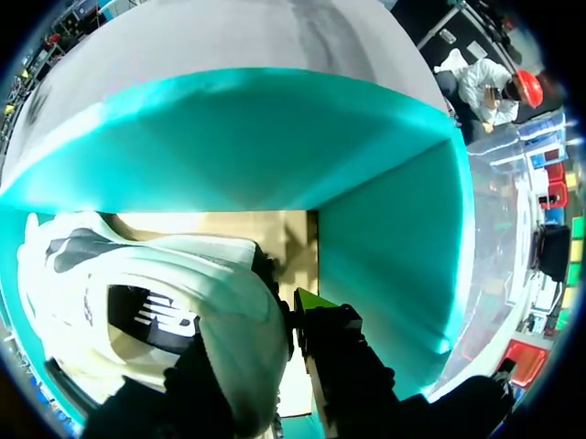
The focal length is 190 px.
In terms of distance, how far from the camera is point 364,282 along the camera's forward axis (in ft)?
0.29

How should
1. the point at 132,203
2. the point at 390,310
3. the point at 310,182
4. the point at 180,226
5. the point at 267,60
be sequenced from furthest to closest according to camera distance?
1. the point at 267,60
2. the point at 180,226
3. the point at 132,203
4. the point at 310,182
5. the point at 390,310

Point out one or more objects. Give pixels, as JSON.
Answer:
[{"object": "white shoe", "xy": [138, 303]}]

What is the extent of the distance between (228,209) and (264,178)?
3.08 inches

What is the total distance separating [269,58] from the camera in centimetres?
17.4

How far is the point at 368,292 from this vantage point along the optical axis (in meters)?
0.08

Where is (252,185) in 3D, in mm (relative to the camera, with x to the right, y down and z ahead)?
(-16, -16, 87)

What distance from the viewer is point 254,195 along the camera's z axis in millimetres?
106

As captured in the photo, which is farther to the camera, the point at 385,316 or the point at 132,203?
the point at 132,203

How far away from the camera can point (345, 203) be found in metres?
0.11

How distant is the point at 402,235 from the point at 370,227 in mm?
23

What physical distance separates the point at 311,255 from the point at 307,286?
0.094ft

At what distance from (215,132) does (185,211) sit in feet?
0.42

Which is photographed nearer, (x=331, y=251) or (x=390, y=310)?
(x=390, y=310)

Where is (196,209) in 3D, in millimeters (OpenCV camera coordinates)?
(-72, -7, 144)

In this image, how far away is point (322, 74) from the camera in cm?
2.8

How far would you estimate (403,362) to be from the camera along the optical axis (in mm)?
49

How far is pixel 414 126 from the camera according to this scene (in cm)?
3.7
